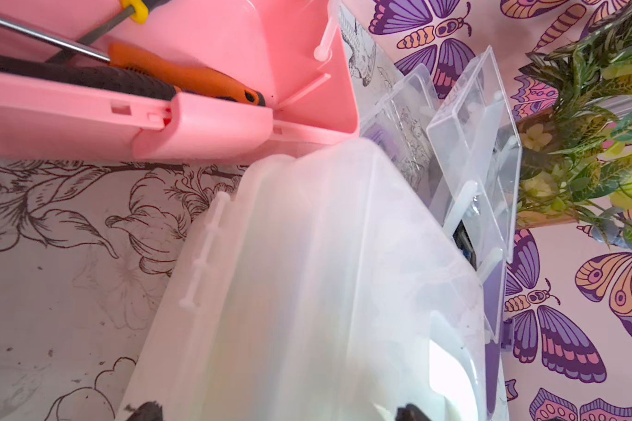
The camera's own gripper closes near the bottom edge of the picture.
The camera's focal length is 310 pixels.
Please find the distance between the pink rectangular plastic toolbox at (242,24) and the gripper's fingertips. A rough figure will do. about 274 mm
